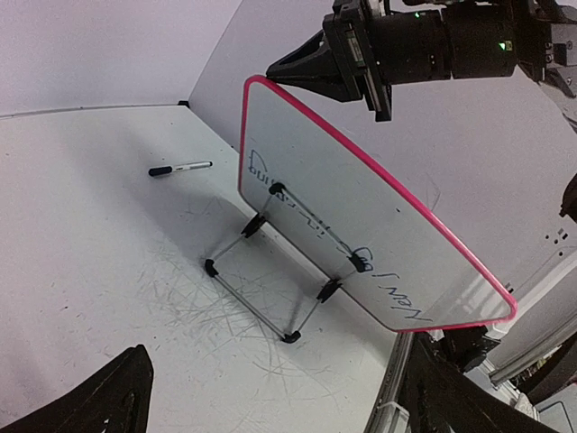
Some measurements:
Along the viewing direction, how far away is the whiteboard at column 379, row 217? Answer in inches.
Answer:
11.7in
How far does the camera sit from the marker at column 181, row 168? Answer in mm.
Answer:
517mm
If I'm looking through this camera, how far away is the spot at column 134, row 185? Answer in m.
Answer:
0.430m
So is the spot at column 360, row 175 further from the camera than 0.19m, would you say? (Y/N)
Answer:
Y
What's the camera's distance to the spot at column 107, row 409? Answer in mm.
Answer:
68mm
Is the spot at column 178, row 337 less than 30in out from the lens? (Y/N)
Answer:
Y
